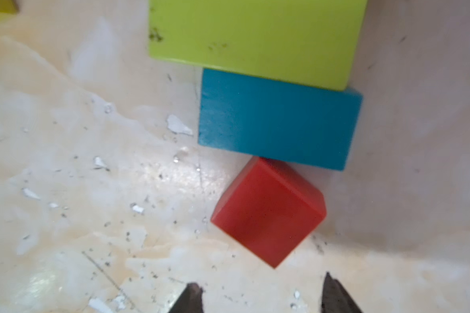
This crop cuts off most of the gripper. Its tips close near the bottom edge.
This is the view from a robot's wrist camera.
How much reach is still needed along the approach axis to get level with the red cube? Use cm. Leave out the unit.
1.1
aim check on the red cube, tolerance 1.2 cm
No.
